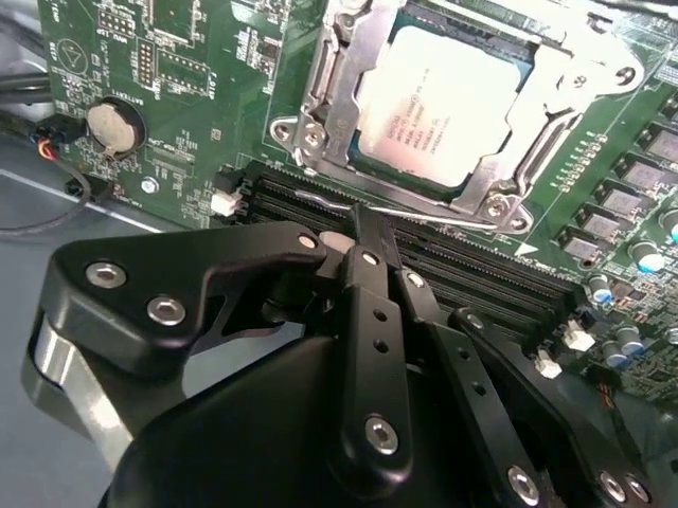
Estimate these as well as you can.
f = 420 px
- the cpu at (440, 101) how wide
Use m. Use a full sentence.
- The cpu at (440, 101) is roughly 0.049 m across.
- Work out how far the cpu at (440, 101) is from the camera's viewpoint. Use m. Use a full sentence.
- Looking through the camera, the cpu at (440, 101) is about 0.131 m away.
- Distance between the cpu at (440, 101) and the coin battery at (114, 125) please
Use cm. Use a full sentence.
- The Euclidean distance from the cpu at (440, 101) to the coin battery at (114, 125) measures 12.5 cm.
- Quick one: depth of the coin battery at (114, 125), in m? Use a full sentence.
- The range from the camera to the coin battery at (114, 125) is 0.164 m.
